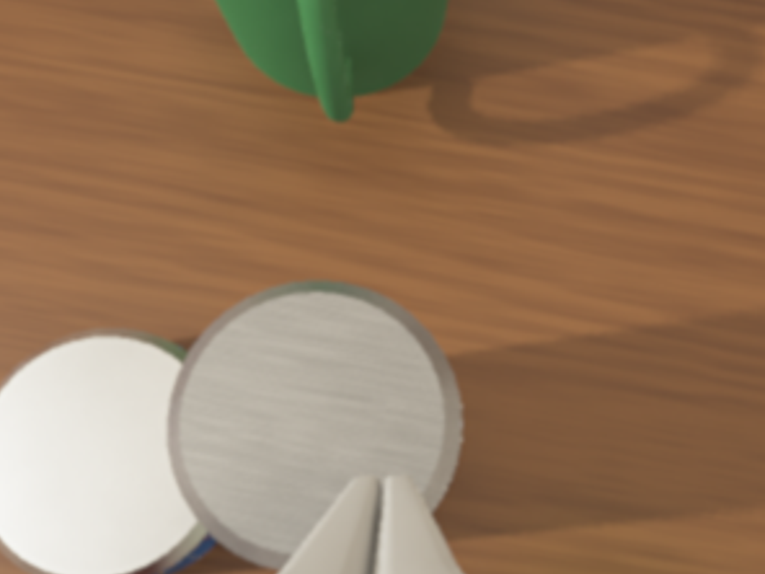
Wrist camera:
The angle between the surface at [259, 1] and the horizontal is 88°.
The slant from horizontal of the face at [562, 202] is 0°.
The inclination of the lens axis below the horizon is 74°.
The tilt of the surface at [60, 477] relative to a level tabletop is 0°.
